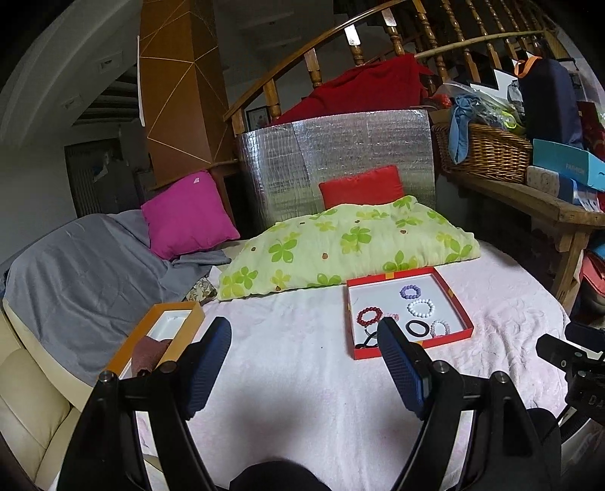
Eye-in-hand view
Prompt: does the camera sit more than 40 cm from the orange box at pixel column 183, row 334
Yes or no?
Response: yes

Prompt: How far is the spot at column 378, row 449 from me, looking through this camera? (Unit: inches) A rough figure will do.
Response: ~10 in

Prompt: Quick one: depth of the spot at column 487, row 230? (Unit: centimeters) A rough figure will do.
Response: ~101 cm

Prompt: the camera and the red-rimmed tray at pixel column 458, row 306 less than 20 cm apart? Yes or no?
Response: no

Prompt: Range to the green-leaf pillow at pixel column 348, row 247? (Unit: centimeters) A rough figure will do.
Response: ~69 cm

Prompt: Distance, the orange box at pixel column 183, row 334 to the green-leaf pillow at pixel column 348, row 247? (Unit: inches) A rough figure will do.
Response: ~21 in

